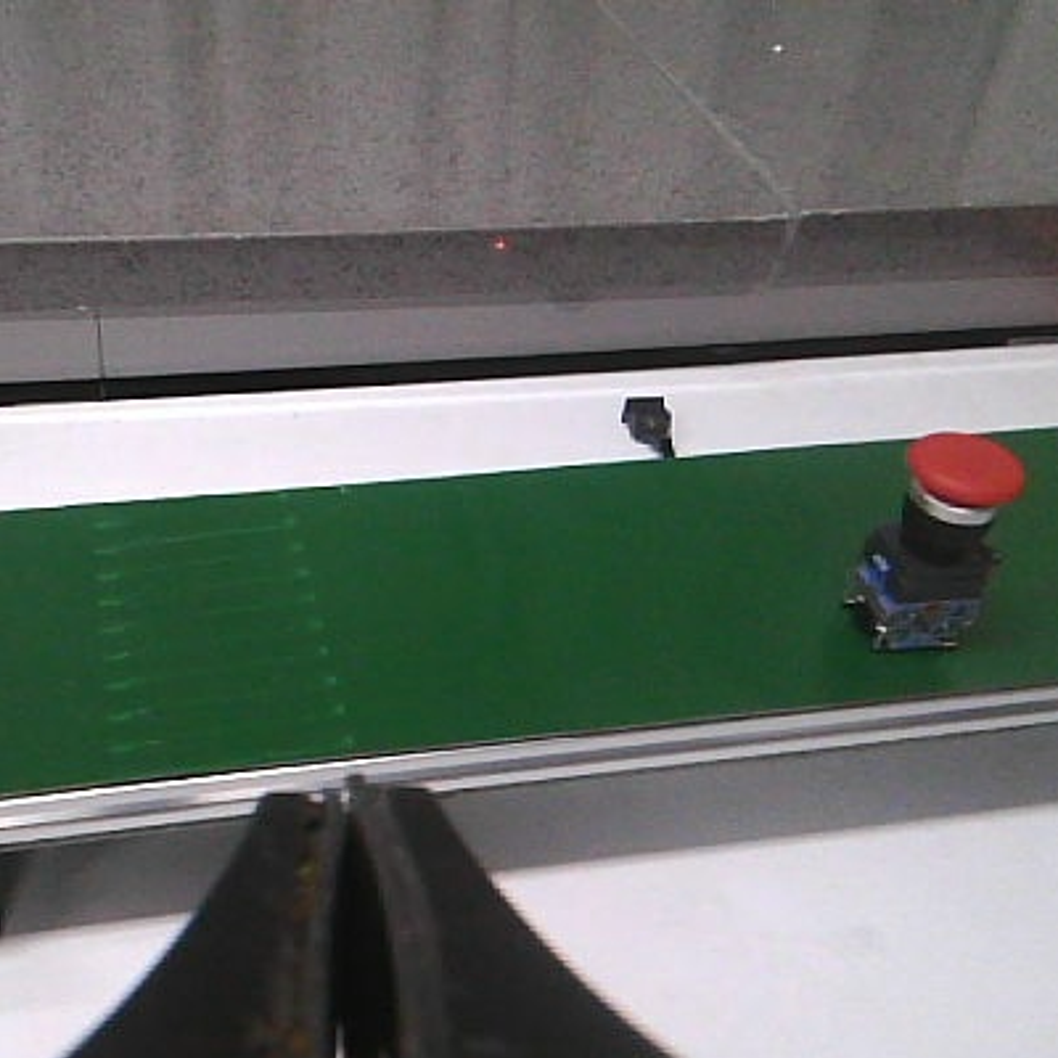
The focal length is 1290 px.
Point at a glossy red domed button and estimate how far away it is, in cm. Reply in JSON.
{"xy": [966, 469], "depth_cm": 44.7}
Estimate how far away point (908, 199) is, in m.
0.697
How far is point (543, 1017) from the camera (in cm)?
7.9
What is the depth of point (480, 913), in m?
0.094
